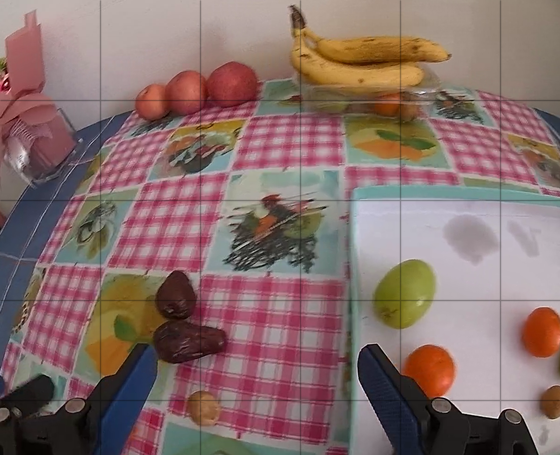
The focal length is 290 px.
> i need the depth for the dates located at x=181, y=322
19 cm
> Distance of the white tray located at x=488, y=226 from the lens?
22 cm
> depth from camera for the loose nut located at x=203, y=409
15 cm
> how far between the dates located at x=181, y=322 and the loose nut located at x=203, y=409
7 cm
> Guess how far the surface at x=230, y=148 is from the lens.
34 cm
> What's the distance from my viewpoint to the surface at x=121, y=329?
22 cm
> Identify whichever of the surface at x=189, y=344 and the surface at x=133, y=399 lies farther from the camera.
the surface at x=189, y=344
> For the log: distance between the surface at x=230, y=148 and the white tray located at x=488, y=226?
30 cm
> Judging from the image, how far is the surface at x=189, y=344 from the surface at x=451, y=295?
20 cm
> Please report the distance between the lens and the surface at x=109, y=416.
6 cm
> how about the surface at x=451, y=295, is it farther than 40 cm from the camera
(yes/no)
no
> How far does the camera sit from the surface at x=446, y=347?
17 cm
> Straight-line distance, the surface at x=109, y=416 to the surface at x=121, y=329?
20 cm
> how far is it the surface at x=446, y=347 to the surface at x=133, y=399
20 cm
